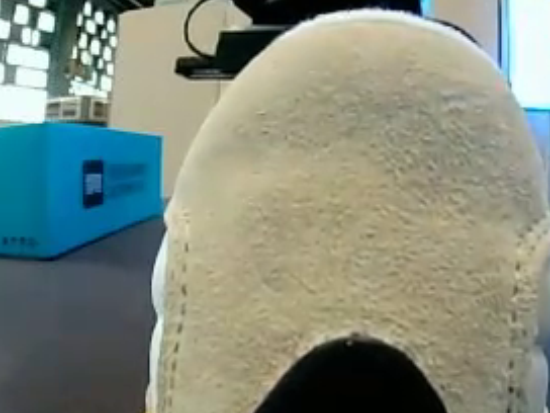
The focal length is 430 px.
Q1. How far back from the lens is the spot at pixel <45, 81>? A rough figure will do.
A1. Around 5394 mm.

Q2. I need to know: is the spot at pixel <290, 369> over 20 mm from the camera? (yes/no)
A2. Yes.

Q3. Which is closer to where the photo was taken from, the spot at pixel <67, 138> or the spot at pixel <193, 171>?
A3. The spot at pixel <193, 171>.

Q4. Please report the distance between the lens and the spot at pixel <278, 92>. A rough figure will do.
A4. Around 56 mm.

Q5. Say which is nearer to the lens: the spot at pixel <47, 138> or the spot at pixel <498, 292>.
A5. The spot at pixel <498, 292>.

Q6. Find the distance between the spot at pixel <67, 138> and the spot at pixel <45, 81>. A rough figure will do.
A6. Around 6132 mm.

